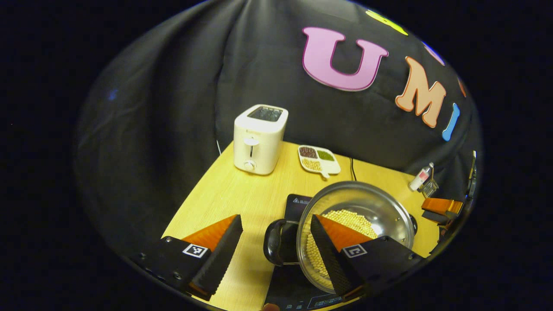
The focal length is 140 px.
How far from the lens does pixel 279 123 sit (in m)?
0.33

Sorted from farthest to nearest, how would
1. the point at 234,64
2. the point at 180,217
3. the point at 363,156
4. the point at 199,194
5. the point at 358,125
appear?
1. the point at 363,156
2. the point at 358,125
3. the point at 234,64
4. the point at 199,194
5. the point at 180,217

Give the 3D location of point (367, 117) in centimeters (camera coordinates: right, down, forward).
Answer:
(34.8, -17.9, 42.3)

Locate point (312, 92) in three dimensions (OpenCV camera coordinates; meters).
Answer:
(0.123, -0.261, 0.417)

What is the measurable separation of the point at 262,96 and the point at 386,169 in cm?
69.6

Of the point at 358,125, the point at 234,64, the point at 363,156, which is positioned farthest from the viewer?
the point at 363,156

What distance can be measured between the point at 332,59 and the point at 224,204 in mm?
594

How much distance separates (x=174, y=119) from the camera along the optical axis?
13.41 inches

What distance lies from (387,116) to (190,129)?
2.497ft

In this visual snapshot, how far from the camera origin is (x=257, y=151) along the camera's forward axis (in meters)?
0.34

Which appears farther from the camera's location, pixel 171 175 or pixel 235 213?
pixel 171 175

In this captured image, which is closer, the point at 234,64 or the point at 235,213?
the point at 235,213

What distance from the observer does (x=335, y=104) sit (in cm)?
42.6

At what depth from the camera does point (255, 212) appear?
0.29 m

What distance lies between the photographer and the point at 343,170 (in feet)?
1.57

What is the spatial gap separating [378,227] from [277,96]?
21.27 inches

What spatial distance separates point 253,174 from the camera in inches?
15.33

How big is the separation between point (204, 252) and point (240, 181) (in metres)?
0.30

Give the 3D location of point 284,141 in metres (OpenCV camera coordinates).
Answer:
(0.031, -0.080, 0.565)

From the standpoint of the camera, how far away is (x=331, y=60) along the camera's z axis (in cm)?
32.7

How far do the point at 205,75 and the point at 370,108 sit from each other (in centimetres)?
61.3

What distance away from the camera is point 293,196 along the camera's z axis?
29.3cm

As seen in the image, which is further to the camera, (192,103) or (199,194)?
(192,103)
